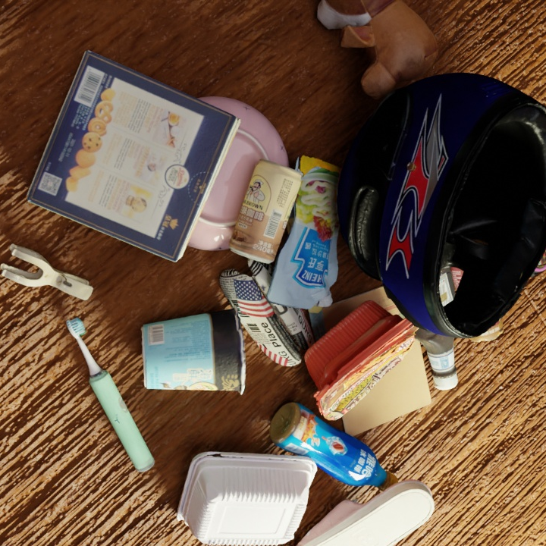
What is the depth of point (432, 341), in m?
0.998
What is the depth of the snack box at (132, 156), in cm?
78.8
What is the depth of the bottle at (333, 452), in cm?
99.2
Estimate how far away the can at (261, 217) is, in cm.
83.6
